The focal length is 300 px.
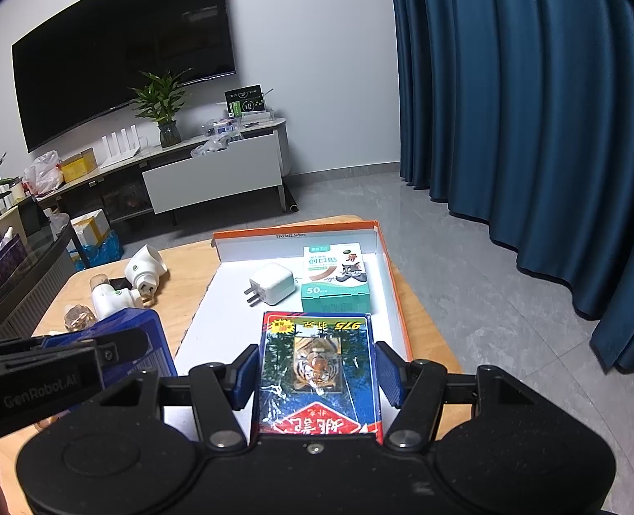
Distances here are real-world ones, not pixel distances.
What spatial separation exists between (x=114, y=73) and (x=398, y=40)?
4.934 ft

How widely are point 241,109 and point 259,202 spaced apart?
0.522m

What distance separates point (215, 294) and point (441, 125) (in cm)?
129.2

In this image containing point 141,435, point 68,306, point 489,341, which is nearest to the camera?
point 141,435

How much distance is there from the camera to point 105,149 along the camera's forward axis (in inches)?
53.33

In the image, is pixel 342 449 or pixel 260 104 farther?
pixel 260 104

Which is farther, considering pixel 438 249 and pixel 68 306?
pixel 438 249

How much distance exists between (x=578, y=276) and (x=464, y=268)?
42.2 cm

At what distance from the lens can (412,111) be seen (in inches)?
55.83

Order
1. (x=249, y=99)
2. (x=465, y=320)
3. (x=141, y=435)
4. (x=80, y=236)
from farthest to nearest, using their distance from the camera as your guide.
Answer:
(x=249, y=99) > (x=80, y=236) > (x=465, y=320) > (x=141, y=435)

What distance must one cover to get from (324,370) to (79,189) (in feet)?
5.314

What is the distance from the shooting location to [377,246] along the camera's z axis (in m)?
0.376

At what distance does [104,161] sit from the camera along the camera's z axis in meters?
1.328

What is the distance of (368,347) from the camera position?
0.129 m

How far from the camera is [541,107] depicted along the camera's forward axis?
2.223 ft

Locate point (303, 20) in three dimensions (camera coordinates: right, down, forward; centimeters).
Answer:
(-7.2, -125.6, 125.9)

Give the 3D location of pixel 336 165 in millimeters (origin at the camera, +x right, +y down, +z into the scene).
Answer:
(118, -556, 1779)

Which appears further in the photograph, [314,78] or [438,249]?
[314,78]

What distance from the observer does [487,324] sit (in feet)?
2.458

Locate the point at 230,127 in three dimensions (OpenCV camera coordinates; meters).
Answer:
(-0.392, -0.598, 1.270)

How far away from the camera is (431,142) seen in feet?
4.695

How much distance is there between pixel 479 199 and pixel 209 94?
1436mm

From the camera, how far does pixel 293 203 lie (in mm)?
1513
